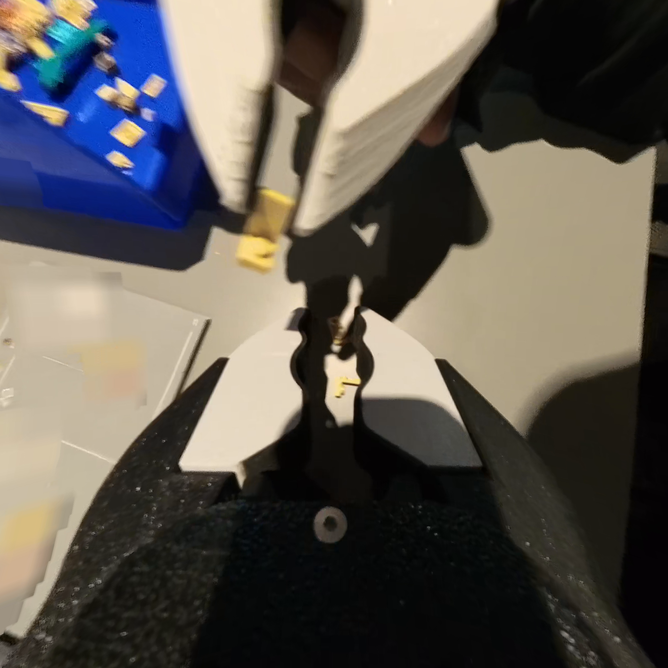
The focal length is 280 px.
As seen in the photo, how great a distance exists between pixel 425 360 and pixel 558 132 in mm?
211

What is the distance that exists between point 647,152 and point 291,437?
0.282 meters

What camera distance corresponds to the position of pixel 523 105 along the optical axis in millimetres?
193

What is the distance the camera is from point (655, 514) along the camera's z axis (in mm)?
148

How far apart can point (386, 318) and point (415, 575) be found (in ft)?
0.447

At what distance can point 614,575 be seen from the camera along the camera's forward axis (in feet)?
0.453

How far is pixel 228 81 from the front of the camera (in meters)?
0.049

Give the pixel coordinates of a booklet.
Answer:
(108, 361)

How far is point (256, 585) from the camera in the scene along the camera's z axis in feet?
0.139

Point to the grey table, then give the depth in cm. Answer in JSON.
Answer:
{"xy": [542, 289], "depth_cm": 16.8}

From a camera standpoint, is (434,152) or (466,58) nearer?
(466,58)

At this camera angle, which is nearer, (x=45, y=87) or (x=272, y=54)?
(x=272, y=54)

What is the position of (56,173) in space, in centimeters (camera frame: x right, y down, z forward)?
(-13.4, -7.7, 13.5)

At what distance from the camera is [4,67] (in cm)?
21.0

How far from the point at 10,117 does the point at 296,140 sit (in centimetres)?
14.4

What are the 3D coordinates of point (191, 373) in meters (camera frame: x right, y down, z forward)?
(-0.086, 0.024, 0.168)

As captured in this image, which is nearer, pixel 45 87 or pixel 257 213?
pixel 257 213

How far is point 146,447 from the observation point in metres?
0.065

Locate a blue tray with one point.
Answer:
(126, 173)

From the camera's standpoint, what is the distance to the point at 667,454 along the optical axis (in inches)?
6.00
